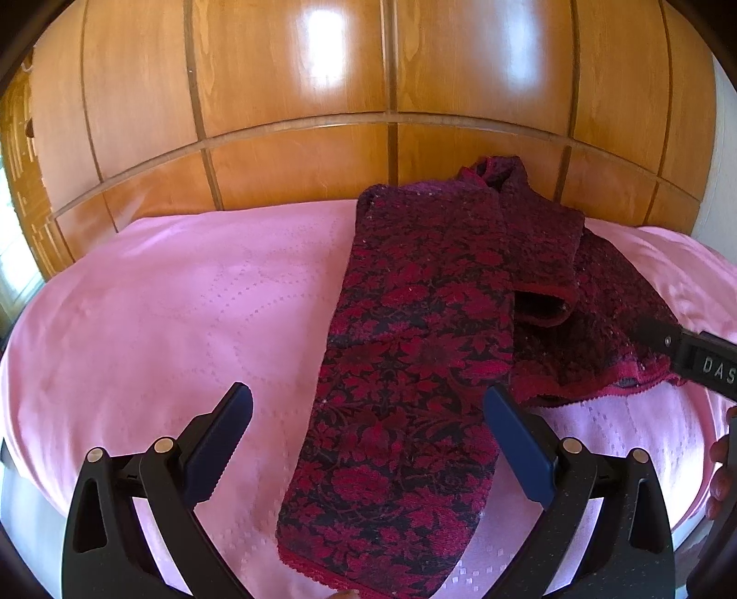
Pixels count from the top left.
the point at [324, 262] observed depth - 30.5 centimetres
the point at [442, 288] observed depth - 16.6 centimetres
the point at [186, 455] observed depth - 6.3 centimetres
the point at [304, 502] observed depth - 10.3 centimetres
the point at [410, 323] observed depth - 15.5 centimetres
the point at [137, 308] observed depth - 27.0 centimetres
